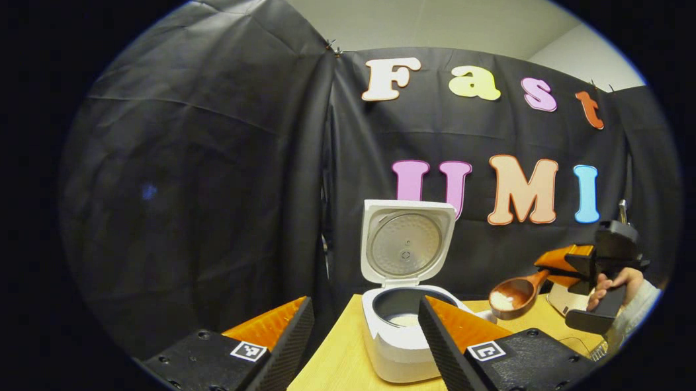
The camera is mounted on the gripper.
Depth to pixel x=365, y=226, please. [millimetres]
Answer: about 455 mm
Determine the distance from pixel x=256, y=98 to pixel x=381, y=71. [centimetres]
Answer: about 67.6 cm
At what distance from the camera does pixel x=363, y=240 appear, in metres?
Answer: about 0.460 m
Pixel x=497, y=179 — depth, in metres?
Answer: about 0.658 m
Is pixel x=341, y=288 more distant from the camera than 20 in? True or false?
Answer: true
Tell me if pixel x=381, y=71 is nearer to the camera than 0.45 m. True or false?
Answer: false
